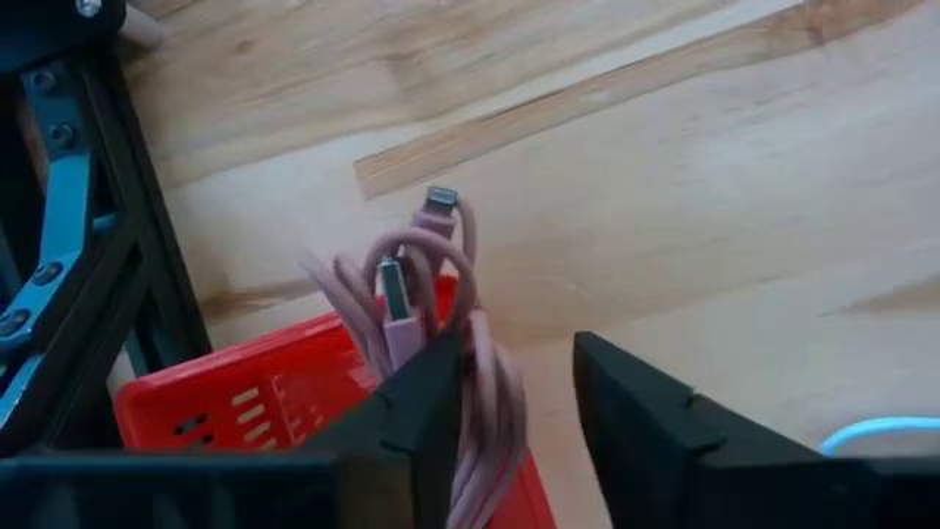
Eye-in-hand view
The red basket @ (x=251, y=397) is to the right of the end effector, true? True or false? False
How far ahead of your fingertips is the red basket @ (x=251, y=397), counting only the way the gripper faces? 55 mm
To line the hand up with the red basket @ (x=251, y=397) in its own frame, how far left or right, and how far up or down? 94 mm to the left, 51 mm down
